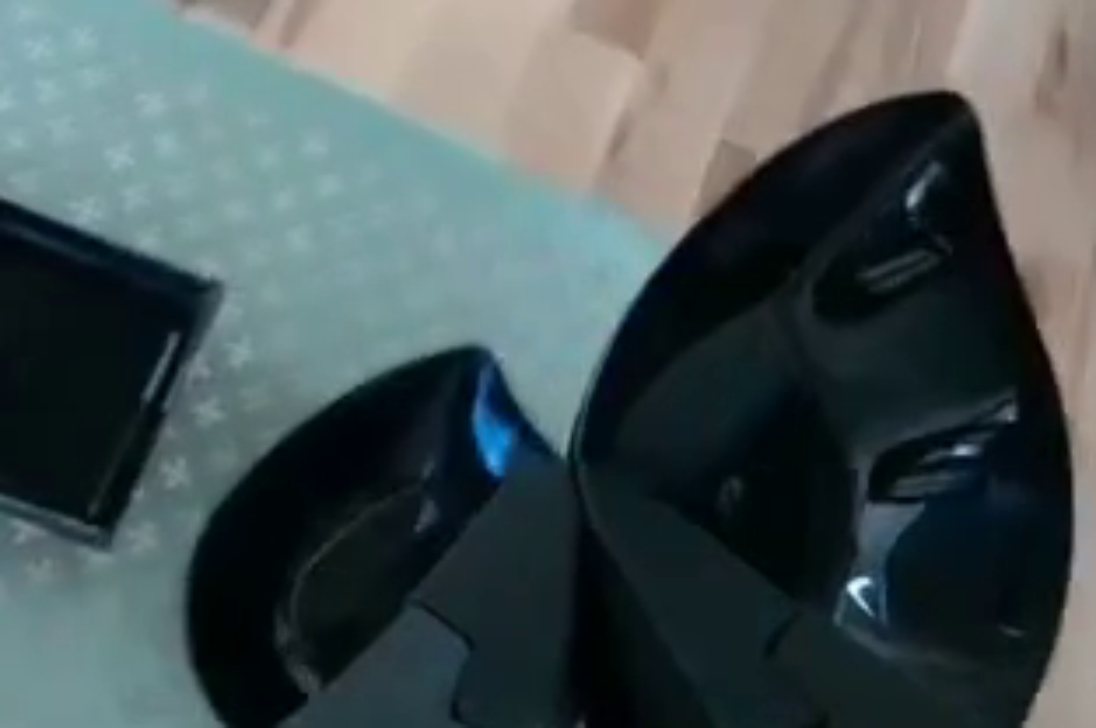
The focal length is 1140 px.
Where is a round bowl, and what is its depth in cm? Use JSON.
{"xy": [355, 544], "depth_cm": 24.0}
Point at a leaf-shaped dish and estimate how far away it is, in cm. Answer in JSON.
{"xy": [859, 386], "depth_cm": 12.3}
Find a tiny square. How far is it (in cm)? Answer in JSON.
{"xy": [22, 358], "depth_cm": 24.6}
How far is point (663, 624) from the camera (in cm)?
7.4
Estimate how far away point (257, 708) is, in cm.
22.3
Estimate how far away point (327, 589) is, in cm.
23.6
